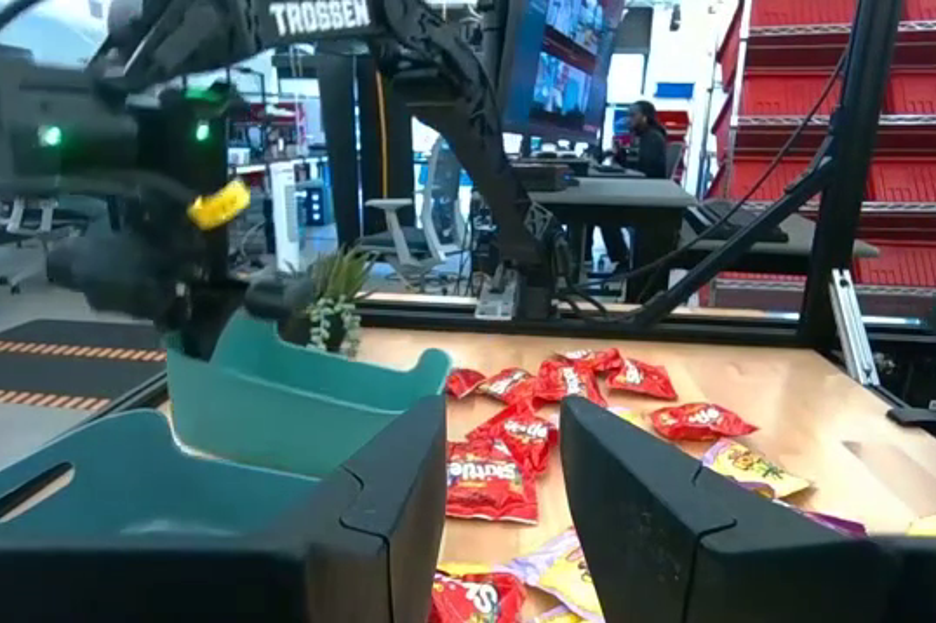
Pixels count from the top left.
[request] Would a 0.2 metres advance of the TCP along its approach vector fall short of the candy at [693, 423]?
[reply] Yes.
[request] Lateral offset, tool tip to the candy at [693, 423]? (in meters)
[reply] 0.191 metres to the right.
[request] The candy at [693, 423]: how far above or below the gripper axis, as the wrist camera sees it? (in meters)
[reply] 0.201 metres down.
